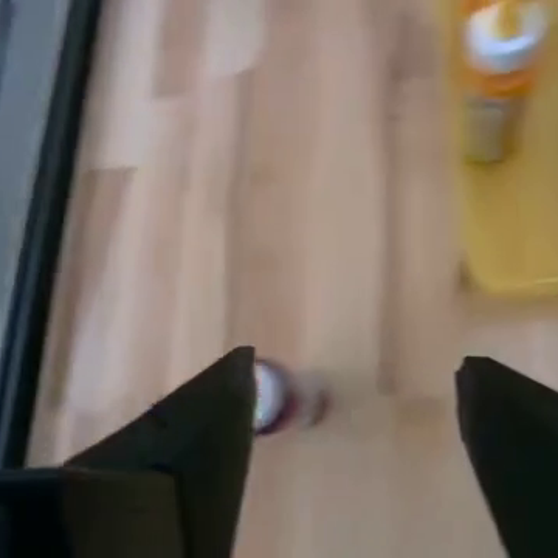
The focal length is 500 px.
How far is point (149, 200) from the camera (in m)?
0.350
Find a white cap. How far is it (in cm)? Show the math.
Pixel: (499, 55)
Edge pixels: (467, 39), (542, 36)
Size in the image = sqrt((542 - 467)^2 + (39 - 36)^2) = 75 px
Physical size: about 3.1 cm
Distance = focal length * physical size / size in the image = 500 * 3.1 / 75 = 20.7 cm
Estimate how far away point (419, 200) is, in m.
0.303
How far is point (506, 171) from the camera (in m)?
0.293
